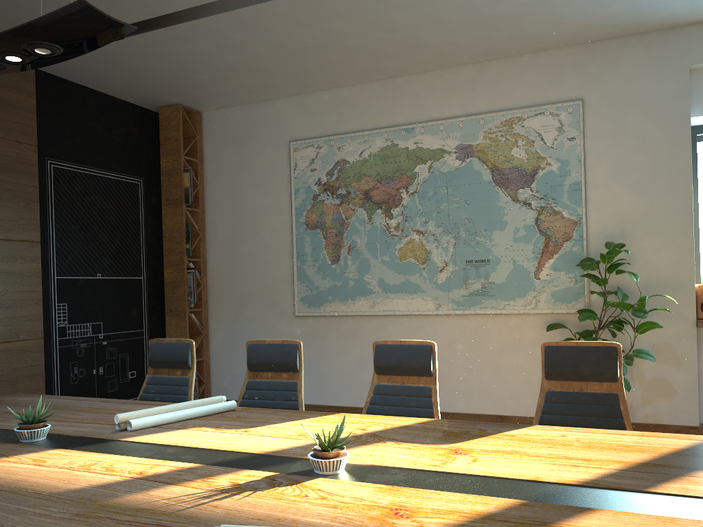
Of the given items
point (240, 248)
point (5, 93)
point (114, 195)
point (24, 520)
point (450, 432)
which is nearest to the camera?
point (24, 520)

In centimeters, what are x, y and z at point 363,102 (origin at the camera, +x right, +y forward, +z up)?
(13, 677, 210)

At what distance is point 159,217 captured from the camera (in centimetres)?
759

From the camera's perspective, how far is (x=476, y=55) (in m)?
6.05

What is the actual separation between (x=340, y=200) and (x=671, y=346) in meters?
3.67

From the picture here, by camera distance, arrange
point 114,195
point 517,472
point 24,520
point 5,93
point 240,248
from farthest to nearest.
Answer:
1. point 240,248
2. point 114,195
3. point 5,93
4. point 517,472
5. point 24,520

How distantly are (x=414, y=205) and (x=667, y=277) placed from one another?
255 centimetres

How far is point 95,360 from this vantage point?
21.7 feet

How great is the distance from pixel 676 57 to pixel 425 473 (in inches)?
203

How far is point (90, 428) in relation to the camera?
9.62 feet

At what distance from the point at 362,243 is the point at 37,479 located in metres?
4.96

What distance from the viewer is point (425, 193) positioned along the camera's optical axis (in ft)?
21.2

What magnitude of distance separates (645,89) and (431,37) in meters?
2.04

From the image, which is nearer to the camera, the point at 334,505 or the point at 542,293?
the point at 334,505

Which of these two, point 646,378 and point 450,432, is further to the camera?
point 646,378

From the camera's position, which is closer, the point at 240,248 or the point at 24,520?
the point at 24,520

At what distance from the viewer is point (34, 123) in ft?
19.3

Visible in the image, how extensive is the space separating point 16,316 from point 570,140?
18.0 ft

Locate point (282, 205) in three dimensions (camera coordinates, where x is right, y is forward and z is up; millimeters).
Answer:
(-818, 7214, 1022)

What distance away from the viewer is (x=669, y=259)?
18.2 ft

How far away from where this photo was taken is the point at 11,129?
5658 mm

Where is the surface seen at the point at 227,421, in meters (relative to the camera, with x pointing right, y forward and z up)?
(-0.61, 2.99, -0.64)

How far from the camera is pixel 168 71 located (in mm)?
6212
